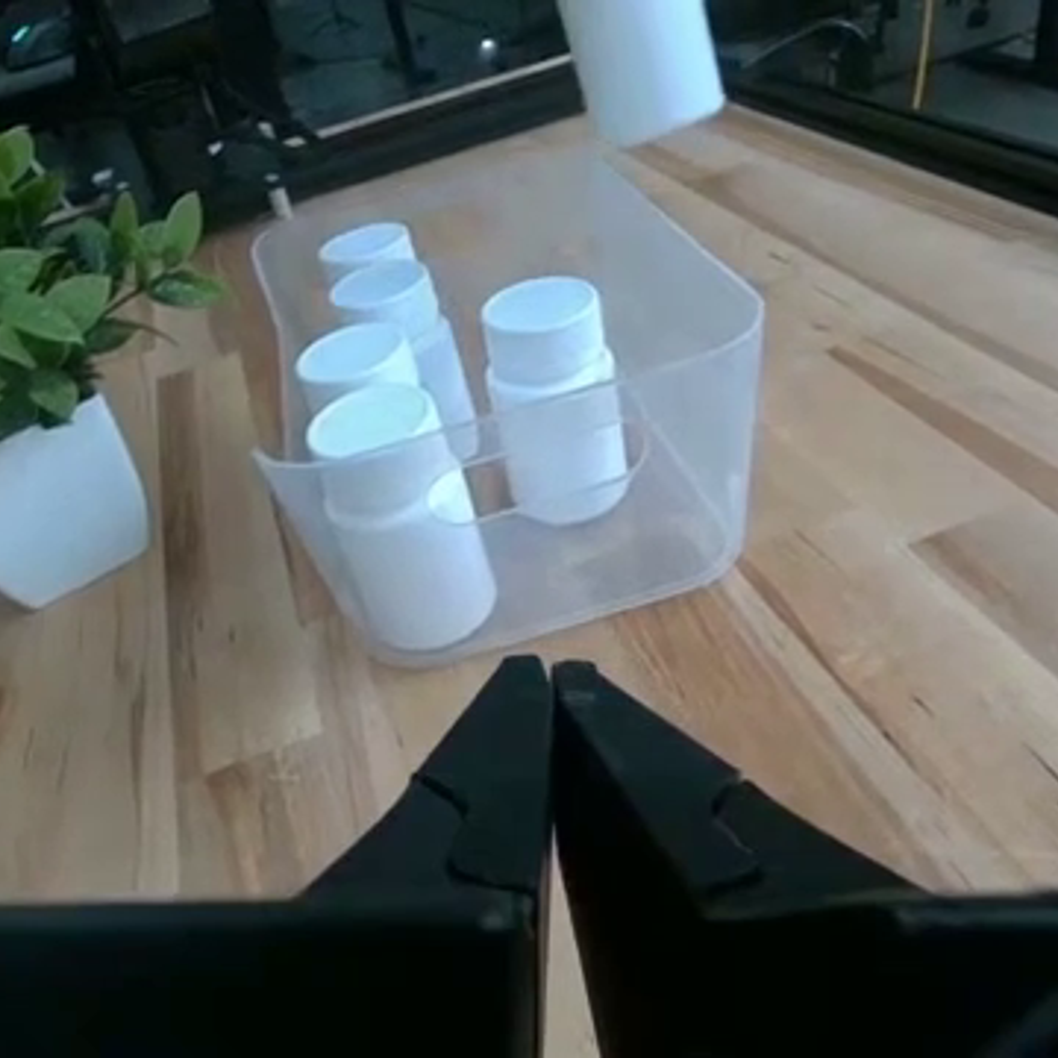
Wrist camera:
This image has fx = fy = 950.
What depth does the camera see the bottle @ column 542, row 318 at? I need it in m.
0.281m
I'm about to grab the bottle @ column 542, row 318. How wide is it? I need it in m.
0.031m
